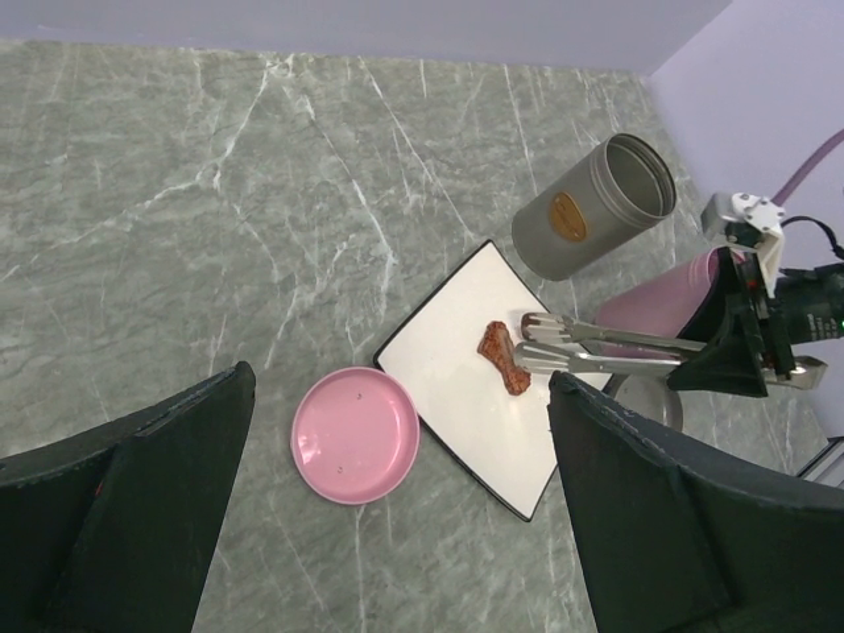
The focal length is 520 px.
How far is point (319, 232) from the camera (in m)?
0.513
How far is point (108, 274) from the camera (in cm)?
41.0
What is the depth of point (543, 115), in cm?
75.2
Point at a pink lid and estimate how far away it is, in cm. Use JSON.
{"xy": [356, 422], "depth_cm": 45.2}
